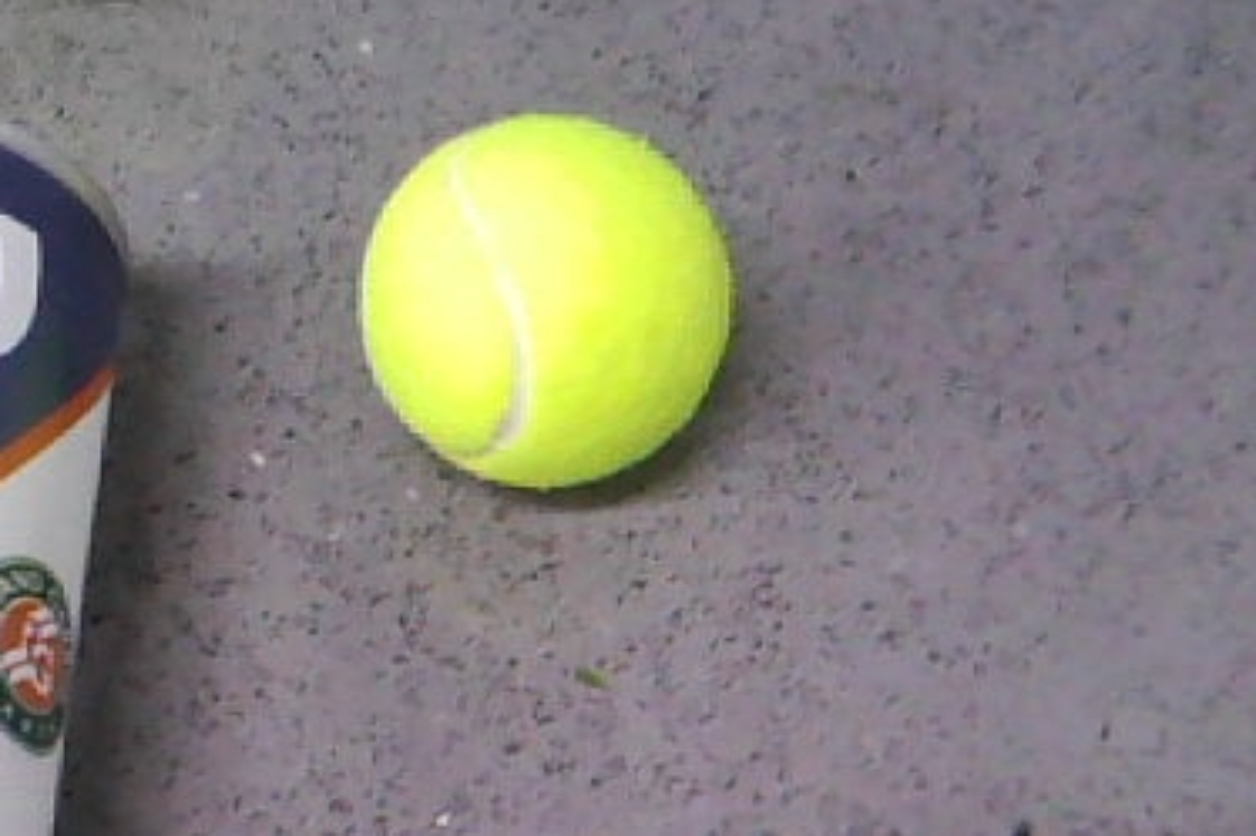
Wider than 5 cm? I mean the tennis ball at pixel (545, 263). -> Yes
